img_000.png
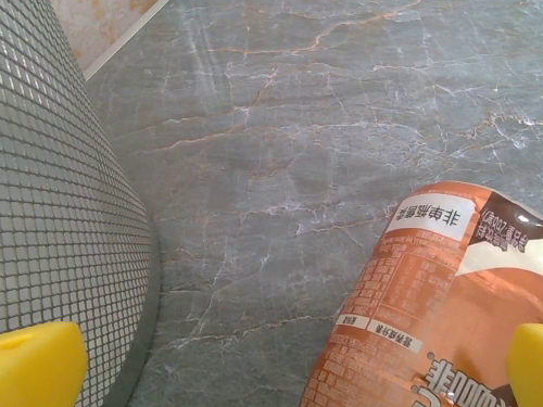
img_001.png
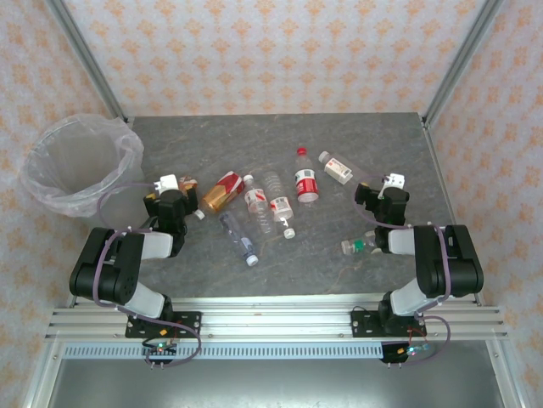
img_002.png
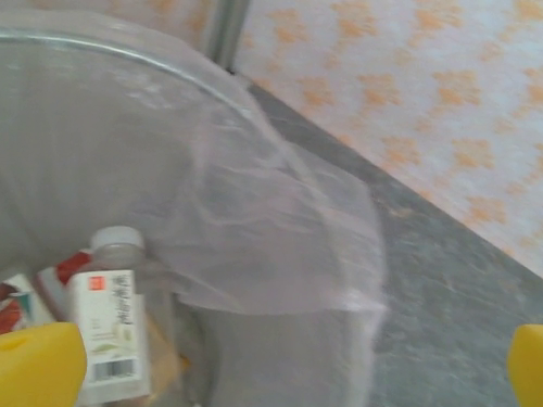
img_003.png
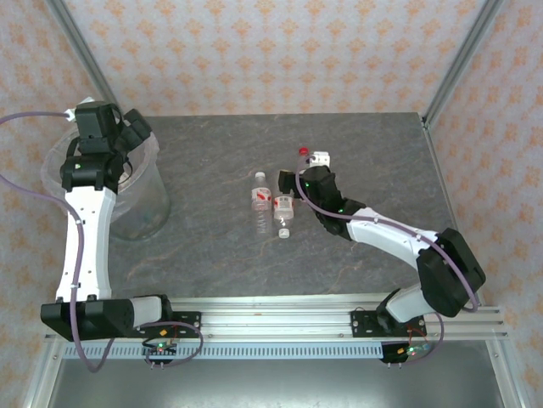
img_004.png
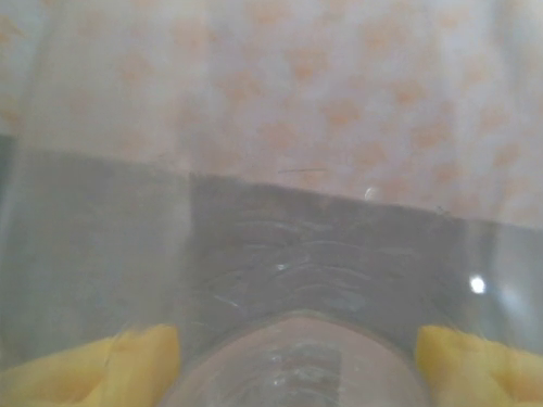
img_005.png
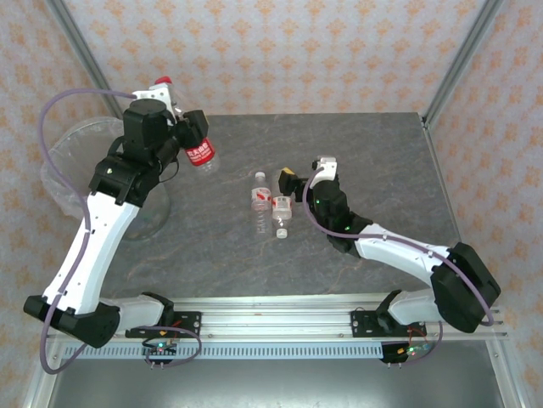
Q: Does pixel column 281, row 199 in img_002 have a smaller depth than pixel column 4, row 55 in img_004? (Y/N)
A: Y
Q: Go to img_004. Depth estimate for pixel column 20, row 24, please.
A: 19.0 in
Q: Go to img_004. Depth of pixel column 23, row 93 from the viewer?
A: 21.9 in
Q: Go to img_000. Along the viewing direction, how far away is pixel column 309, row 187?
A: 8.5 in
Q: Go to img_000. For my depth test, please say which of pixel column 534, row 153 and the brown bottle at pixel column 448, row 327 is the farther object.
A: pixel column 534, row 153
